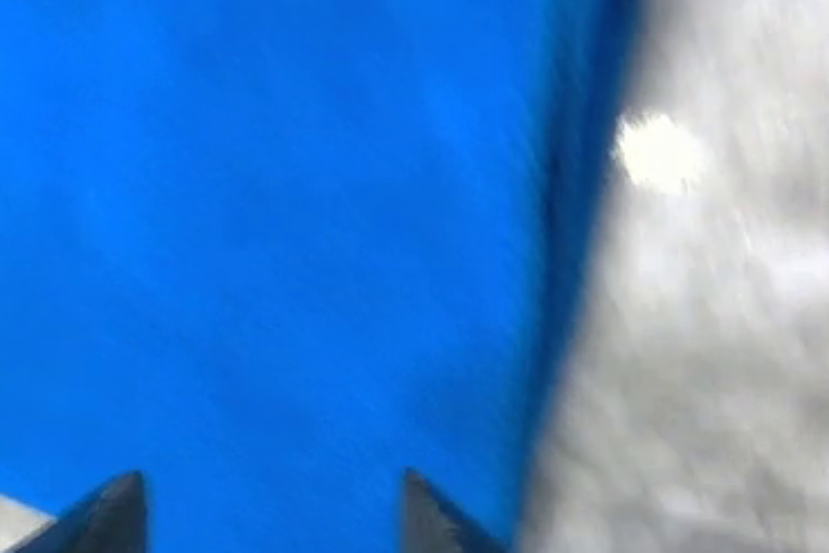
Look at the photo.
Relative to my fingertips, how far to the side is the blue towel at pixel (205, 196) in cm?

left: 2.0

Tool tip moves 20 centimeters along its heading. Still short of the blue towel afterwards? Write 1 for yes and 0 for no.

0

